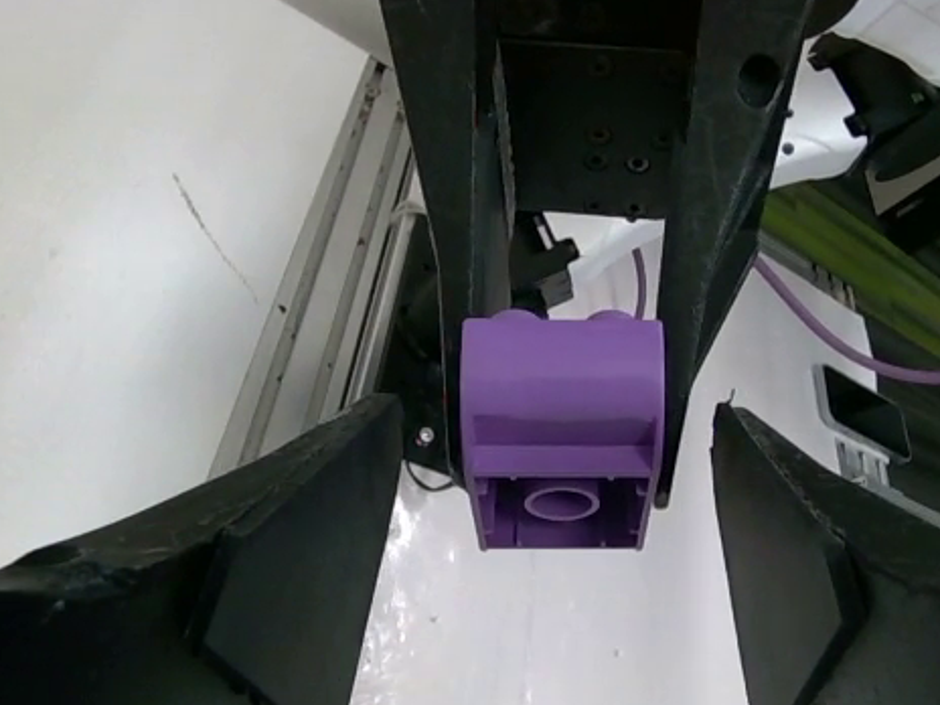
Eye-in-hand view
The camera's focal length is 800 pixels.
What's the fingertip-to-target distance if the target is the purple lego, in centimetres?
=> approximately 2.4 centimetres
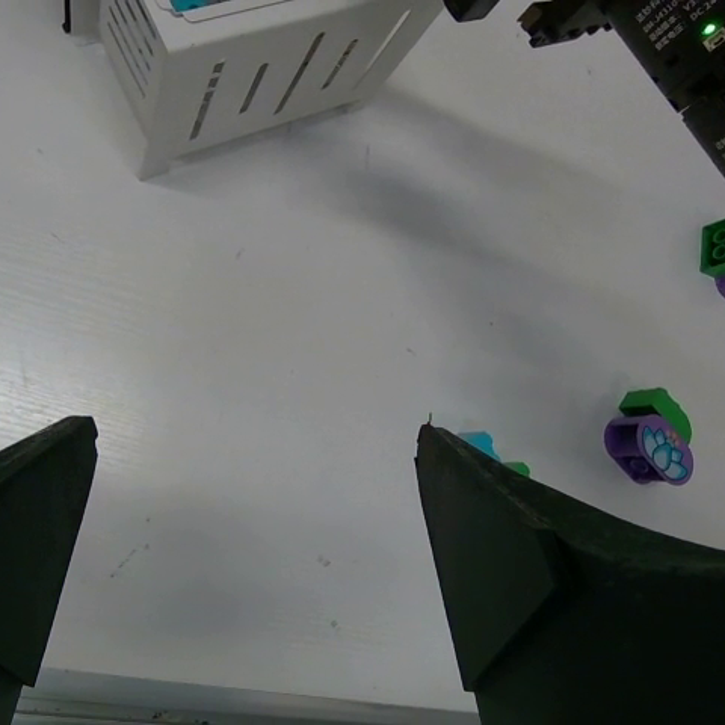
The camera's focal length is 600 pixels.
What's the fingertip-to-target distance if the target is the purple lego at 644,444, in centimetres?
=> approximately 42.1 centimetres
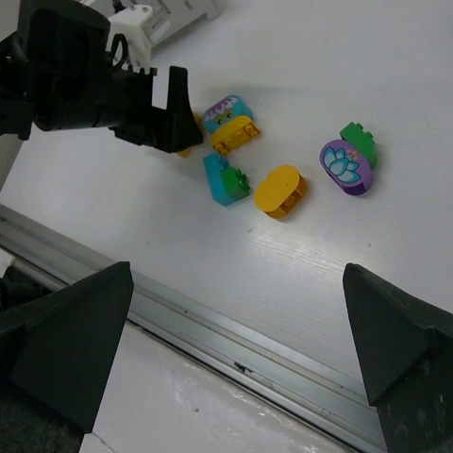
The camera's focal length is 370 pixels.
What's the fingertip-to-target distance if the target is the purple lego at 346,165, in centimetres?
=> approximately 28.6 centimetres
